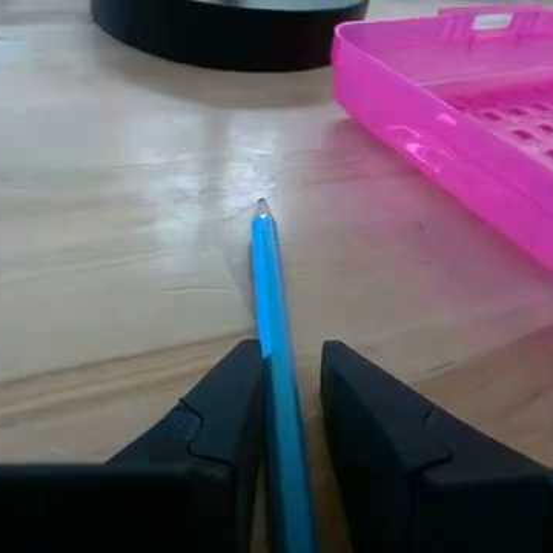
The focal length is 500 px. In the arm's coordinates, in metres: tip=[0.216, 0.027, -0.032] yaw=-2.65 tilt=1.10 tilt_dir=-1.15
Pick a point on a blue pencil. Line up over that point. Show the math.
Blue pencil: pixel (283, 440)
Where the gripper would land: (296, 367)
Gap right in the image ≈ -0.007 m
Gap up in the image ≈ -0.025 m
Image right, in the arm's axes = (cos(yaw), sin(yaw)) = (cos(-2.65), sin(-2.65)) = (-0.882, -0.472)
Image up, in the arm's axes = (-sin(yaw), cos(yaw)) = (0.472, -0.882)
Move = gap right × image right + gap up × image up = -0.007 × (-0.882, -0.472) + (-0.025) × (0.472, -0.882) = (-0.006, 0.025) m
Goal = tip + move = (0.216, 0.027) + (-0.006, 0.025) = (0.210, 0.052) m
Distance to move = √((-0.006)² + 0.025²) = 0.026 m
Lined up before moving (within 0.02 m)? 0.026 ≥ 0.02, so no
